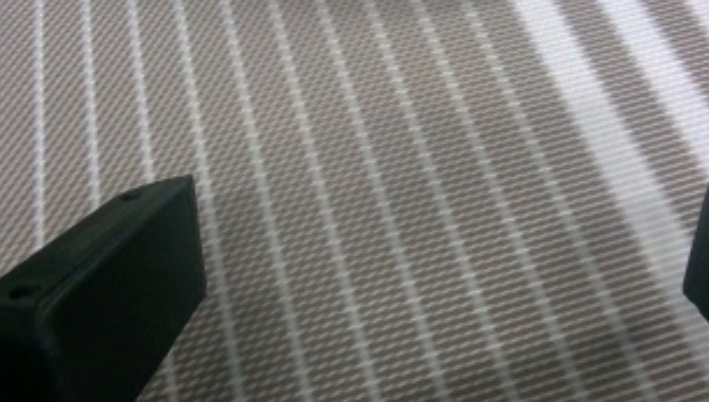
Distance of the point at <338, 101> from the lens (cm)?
About 12.7 centimetres from the camera.
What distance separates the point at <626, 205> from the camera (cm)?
10.9 centimetres, roughly.
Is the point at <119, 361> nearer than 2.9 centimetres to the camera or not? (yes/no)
no
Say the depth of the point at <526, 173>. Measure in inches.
I'd say 4.5 inches.
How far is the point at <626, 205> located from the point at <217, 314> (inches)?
It's about 3.6 inches.
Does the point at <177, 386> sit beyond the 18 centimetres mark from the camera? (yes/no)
no
